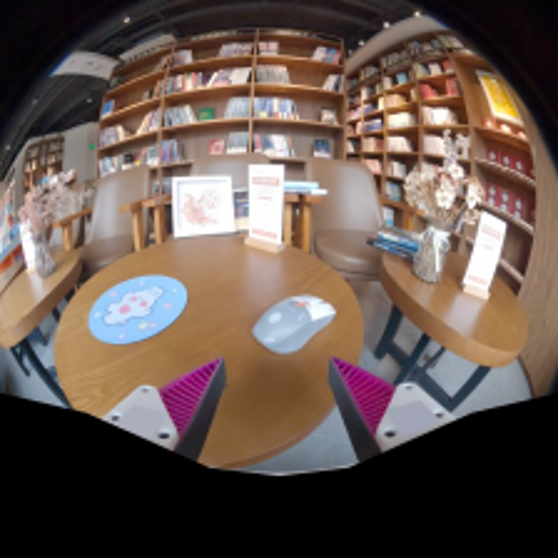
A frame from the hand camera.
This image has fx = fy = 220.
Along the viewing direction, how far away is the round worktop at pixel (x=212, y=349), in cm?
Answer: About 26.1 cm.
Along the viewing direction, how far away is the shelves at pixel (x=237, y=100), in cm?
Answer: About 142.3 cm.
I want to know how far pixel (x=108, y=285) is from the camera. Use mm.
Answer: About 366 mm.
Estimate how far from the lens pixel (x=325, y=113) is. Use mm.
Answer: About 1601 mm.
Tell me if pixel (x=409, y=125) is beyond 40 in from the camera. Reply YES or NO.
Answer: YES.
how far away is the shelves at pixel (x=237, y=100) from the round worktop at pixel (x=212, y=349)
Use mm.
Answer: About 2054 mm.
